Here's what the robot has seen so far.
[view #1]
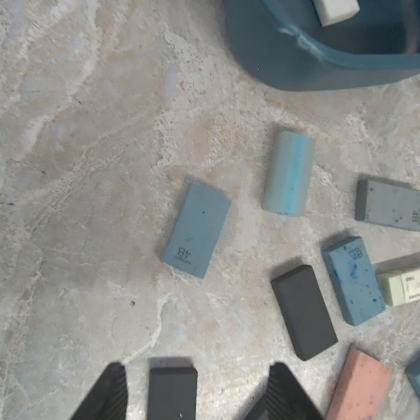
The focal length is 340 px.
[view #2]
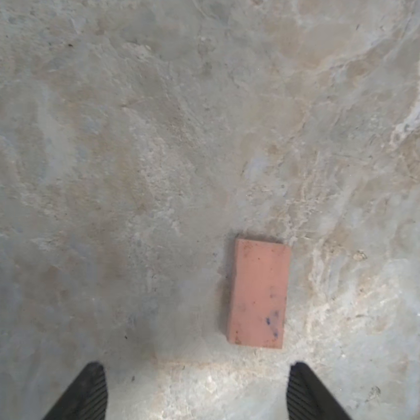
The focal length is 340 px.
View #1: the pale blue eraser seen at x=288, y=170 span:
4 cm
